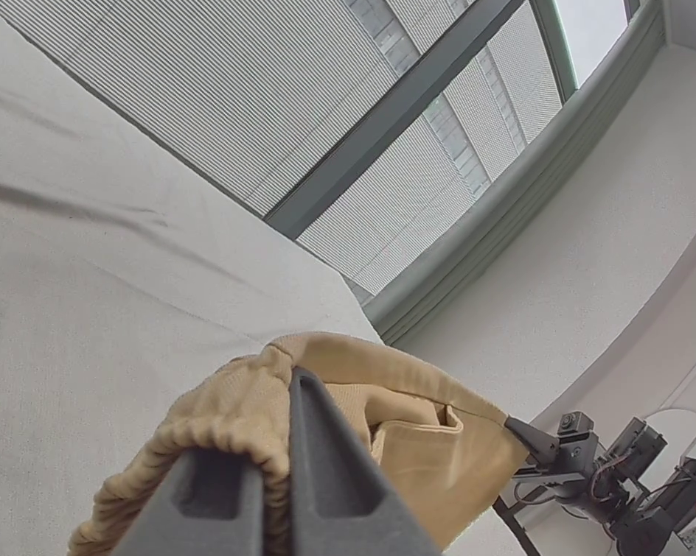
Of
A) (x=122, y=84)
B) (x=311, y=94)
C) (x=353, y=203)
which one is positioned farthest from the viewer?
(x=353, y=203)

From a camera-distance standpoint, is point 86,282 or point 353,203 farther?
point 353,203

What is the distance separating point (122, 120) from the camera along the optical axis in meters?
0.837

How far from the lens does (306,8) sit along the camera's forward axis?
1.028 metres

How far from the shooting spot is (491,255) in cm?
205.6

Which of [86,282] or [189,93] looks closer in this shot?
[86,282]

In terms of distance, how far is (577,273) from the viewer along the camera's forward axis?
6.106 ft

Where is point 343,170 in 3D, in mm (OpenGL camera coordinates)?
(-9, 405, -1419)

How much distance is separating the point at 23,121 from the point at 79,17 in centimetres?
57.0

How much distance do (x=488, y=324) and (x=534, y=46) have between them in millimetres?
1378

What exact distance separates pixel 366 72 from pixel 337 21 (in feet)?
0.784

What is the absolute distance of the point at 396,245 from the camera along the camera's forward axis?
1838 mm

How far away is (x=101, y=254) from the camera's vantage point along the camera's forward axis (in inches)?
17.88

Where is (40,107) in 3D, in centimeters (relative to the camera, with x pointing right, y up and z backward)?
(-56.8, 29.1, -50.7)

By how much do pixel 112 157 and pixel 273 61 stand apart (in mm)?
702

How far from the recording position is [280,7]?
98.7cm

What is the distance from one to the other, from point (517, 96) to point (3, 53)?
197.9 centimetres

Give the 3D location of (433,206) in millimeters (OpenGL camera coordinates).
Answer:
(406, 323, -1792)

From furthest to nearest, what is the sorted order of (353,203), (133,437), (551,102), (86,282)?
(551,102) → (353,203) → (86,282) → (133,437)

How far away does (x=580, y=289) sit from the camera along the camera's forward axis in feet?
6.017

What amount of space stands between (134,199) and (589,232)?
6.810 ft

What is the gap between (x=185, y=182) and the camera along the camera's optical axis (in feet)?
3.084

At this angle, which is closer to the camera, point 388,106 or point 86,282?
point 86,282
